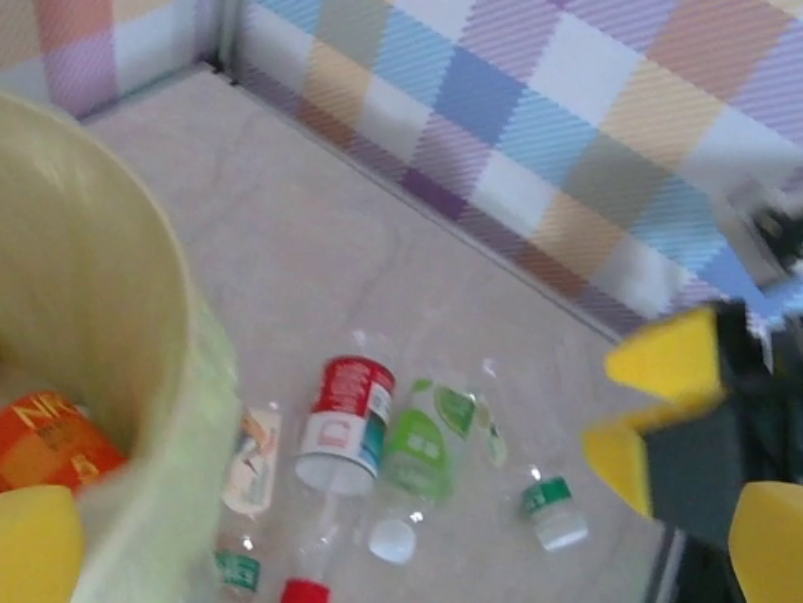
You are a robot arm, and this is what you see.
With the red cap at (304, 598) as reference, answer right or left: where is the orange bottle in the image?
left
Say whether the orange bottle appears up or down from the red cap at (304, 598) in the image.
up
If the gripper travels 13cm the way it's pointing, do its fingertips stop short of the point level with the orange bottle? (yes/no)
yes
